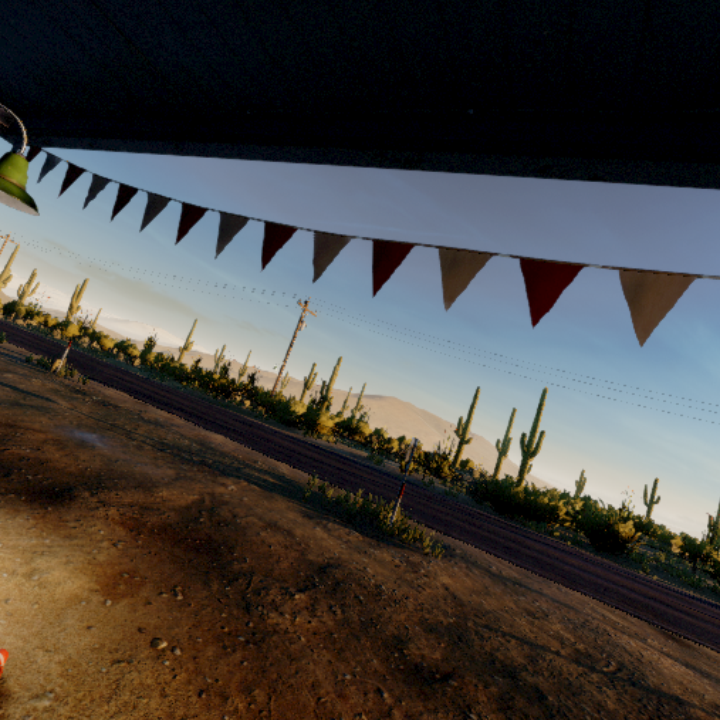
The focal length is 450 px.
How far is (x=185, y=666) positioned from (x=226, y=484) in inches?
195

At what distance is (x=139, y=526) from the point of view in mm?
5146

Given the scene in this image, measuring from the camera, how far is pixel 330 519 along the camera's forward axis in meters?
8.32

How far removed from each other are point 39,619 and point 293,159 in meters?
3.97

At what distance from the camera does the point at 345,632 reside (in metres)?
4.55

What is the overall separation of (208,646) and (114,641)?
2.24 feet

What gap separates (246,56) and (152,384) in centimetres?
2308

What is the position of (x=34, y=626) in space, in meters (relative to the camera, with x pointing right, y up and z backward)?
(-2.20, -1.79, -3.09)

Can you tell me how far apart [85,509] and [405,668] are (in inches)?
145

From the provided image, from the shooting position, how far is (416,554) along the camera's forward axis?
25.9ft

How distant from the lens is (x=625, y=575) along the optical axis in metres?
14.1

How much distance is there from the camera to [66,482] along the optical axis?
5.67 metres

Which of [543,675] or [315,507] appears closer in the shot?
[543,675]

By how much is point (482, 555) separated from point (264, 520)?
501cm

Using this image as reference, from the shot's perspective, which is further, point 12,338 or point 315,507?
point 12,338

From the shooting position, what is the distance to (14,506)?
454cm

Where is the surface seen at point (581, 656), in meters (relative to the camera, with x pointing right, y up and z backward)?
(2.76, -3.69, -6.05)

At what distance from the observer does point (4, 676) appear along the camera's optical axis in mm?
2608

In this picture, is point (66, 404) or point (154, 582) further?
point (66, 404)

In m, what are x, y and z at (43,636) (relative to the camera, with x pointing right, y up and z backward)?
(-2.09, -1.81, -3.03)

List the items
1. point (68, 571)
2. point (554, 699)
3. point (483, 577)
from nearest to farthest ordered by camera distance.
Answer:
1. point (68, 571)
2. point (554, 699)
3. point (483, 577)

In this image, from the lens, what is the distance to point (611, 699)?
5066mm

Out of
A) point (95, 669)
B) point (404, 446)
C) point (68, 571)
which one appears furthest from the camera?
point (404, 446)
